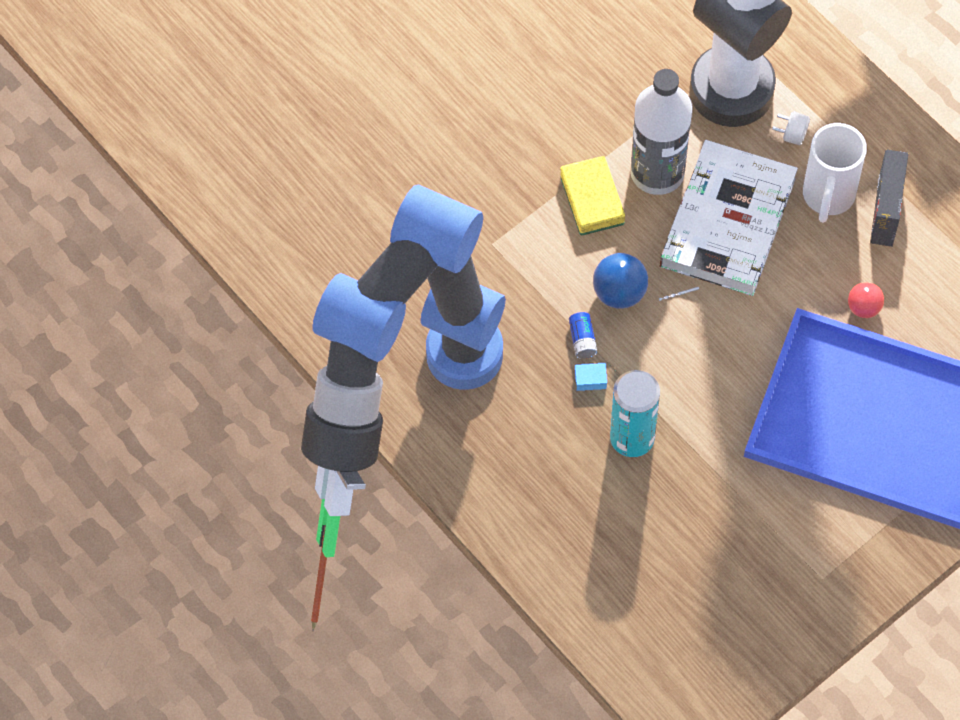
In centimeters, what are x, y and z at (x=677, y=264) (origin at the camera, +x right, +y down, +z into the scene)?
(23.9, -11.5, 332.6)

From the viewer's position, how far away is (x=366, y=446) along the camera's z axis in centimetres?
295.1

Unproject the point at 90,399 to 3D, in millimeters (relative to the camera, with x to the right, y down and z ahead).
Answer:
(-607, 62, 4294)

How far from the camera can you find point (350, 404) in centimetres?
292.6

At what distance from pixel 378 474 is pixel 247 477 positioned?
0.201m

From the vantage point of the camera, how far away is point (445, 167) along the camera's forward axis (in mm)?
3408

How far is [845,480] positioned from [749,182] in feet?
1.328

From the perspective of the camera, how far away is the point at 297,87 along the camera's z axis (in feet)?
11.357

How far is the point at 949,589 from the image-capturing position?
4.140 m

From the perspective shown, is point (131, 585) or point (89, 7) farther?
point (131, 585)

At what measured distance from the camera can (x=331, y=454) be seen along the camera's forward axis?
9.661 feet

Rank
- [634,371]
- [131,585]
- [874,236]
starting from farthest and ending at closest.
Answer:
[131,585], [874,236], [634,371]

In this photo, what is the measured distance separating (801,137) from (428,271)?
693mm

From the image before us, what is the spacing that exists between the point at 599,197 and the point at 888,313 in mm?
377

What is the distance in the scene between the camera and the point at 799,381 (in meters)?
3.271

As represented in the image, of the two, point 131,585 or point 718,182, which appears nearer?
point 718,182

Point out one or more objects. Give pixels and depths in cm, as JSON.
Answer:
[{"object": "sponge", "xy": [592, 196], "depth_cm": 335.9}, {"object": "can", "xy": [634, 413], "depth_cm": 311.9}]

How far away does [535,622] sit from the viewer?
10.318 ft
